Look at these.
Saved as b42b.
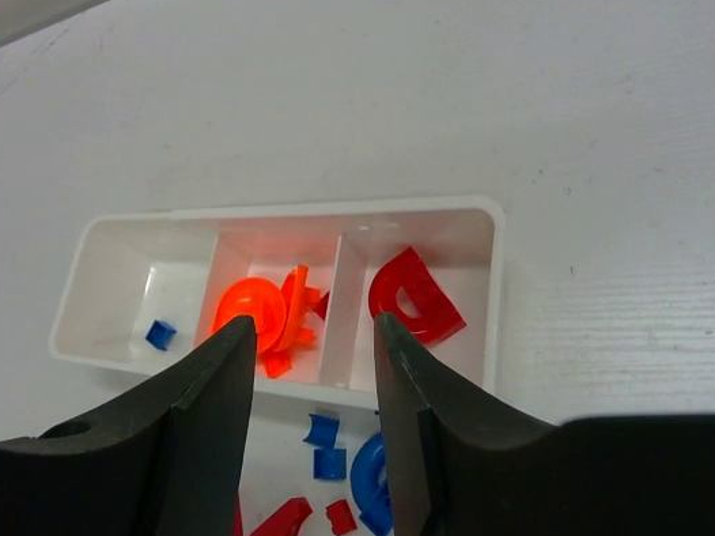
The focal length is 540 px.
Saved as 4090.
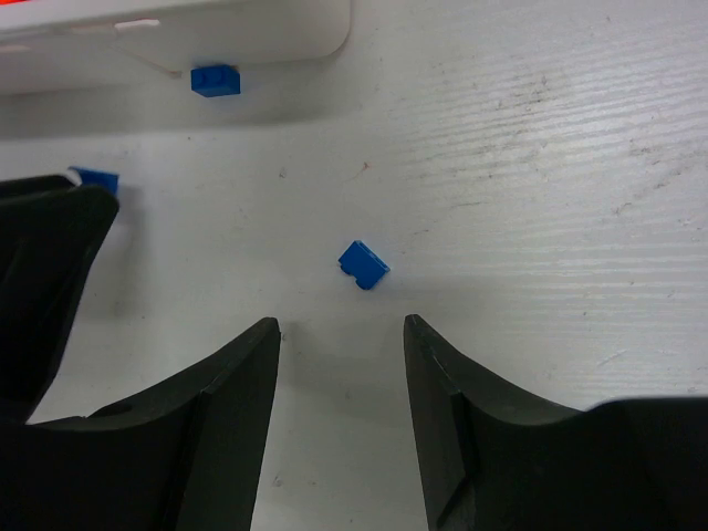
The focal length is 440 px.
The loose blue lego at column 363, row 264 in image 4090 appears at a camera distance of 16 centimeters.
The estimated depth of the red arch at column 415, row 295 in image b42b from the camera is 28 centimeters.
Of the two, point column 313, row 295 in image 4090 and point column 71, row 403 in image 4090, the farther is point column 71, row 403 in image 4090.
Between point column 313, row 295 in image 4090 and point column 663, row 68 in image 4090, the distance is 14 centimeters.
